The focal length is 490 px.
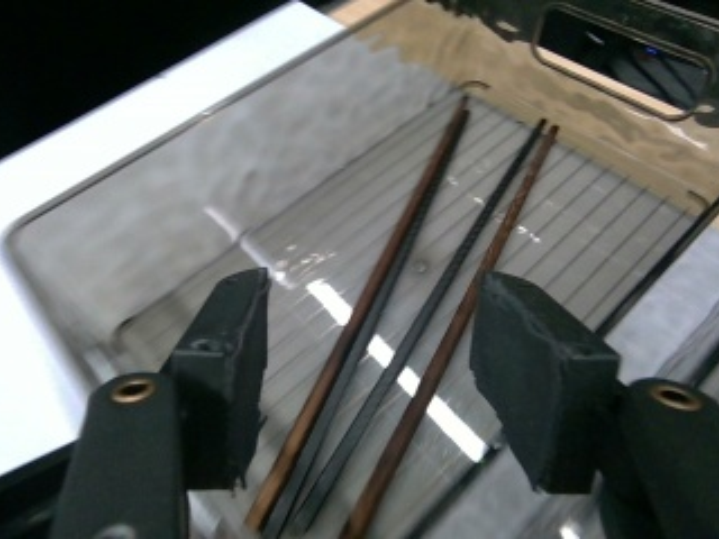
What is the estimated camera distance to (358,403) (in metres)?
0.20

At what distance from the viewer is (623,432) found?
0.07 meters

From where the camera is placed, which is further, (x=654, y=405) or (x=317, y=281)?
(x=317, y=281)

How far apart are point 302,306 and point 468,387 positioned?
79 millimetres

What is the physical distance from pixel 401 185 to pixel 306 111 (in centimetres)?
6.4

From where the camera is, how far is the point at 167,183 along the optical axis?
0.19 metres

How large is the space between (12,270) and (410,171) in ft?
0.62

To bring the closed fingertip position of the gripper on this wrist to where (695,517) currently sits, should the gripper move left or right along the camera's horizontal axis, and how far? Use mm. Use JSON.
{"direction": "right", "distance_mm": 33}

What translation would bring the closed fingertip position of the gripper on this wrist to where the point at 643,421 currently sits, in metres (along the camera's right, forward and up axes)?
(0.036, -0.048, -0.013)

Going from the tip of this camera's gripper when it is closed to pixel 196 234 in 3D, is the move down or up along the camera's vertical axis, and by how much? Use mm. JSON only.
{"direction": "up", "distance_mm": 23}

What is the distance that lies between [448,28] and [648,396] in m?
0.24

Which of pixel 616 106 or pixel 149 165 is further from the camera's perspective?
pixel 616 106

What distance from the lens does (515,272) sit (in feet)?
0.75

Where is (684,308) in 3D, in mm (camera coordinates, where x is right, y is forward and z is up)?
(136, 215, -17)

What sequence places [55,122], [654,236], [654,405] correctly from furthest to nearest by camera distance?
[55,122] → [654,236] → [654,405]

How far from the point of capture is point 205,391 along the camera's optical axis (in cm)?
6.9

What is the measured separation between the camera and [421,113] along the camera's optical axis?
0.29 m

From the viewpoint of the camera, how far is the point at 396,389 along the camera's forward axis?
19.7cm

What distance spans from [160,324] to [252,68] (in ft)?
0.63

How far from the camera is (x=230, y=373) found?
2.72 inches

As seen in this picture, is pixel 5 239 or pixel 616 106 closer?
pixel 5 239

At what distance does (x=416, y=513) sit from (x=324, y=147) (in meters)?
0.17

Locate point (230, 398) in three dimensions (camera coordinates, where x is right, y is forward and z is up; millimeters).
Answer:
(-19, 70, -19)

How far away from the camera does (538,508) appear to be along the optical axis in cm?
17.1

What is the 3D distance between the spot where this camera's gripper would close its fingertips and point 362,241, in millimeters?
128

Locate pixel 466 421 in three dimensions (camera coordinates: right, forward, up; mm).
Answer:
(40, 190, -58)

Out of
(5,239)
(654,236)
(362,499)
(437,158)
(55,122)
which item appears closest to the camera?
(5,239)
